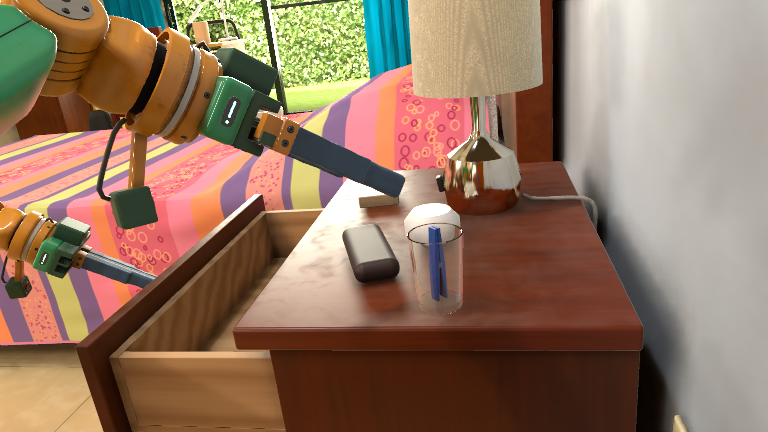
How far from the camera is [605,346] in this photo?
0.49m

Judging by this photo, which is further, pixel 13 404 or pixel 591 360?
pixel 13 404

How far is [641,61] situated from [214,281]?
0.64 meters

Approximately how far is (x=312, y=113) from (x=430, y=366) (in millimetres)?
1663

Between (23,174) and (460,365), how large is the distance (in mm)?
1848

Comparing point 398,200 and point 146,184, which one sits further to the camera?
point 146,184

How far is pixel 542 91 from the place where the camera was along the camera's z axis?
1.16 metres

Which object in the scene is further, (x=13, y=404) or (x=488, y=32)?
(x=13, y=404)

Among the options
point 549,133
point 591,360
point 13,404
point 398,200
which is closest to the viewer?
point 591,360

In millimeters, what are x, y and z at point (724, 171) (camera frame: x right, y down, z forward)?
(233, -30, 389)

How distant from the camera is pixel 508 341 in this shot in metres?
0.50

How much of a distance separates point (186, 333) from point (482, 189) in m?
0.44

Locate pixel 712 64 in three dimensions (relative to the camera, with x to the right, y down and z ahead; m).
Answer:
(0.232, -0.107, 0.401)

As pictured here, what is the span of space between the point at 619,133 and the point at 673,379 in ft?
1.00

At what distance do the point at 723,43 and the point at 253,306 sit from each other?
0.47m

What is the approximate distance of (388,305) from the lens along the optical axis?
55.8cm

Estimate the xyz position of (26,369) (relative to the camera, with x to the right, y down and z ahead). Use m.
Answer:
(-1.060, 0.455, 1.682)

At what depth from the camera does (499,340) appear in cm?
50.4

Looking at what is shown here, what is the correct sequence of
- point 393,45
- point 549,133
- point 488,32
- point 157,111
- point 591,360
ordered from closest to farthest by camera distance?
1. point 157,111
2. point 591,360
3. point 488,32
4. point 549,133
5. point 393,45

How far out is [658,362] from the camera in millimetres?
569

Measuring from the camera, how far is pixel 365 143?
1.33 metres

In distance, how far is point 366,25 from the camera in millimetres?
4775

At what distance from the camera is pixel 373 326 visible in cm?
52.4
